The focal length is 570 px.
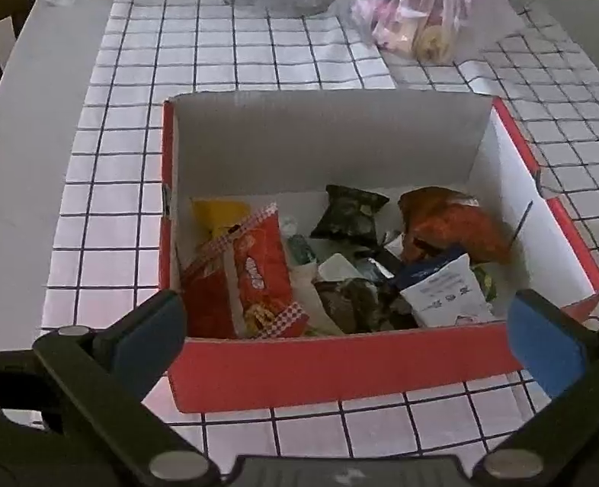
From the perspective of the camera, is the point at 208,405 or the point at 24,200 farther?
the point at 24,200

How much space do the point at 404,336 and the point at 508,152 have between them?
0.211 metres

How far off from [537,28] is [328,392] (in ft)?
2.170

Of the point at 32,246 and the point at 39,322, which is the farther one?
the point at 32,246

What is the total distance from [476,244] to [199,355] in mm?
226

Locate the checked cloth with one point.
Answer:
[278,81]

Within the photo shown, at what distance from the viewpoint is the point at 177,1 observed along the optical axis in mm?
716

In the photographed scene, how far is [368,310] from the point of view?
1.219ft

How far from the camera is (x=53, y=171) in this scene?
1.638 ft

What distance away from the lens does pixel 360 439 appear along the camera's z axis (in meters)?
0.369

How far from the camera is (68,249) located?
0.445 metres

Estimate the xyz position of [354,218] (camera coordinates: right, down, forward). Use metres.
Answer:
(0.044, -0.020, 0.454)

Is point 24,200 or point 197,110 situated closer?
point 197,110

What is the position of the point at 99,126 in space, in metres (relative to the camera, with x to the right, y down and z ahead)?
(-0.203, -0.111, 0.541)

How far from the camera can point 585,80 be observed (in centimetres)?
68.0

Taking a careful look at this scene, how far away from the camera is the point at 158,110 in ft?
1.857

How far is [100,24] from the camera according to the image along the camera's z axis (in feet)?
2.193

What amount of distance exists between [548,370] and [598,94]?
2.243ft
